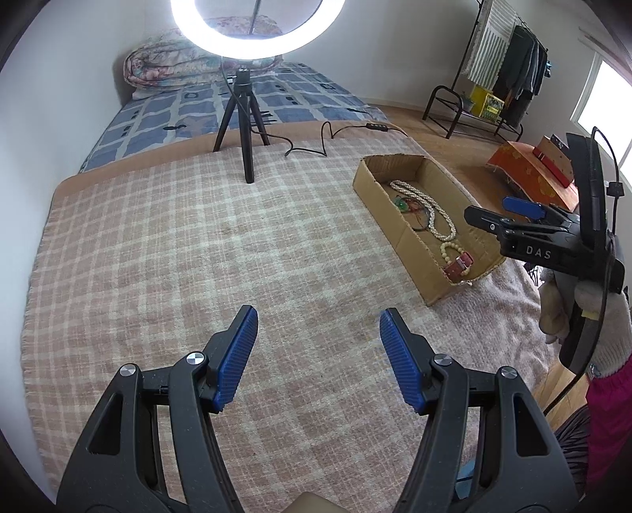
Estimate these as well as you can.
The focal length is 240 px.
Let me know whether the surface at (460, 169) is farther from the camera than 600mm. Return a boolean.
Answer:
true
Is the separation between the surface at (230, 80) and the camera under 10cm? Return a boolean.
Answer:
false
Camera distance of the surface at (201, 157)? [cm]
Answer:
Close to 43.0cm.
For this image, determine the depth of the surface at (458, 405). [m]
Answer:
Approximately 0.051m.
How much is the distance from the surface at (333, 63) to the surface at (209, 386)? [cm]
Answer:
Looks like 187.6cm.
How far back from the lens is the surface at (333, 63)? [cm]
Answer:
It's roughly 135.5cm from the lens.
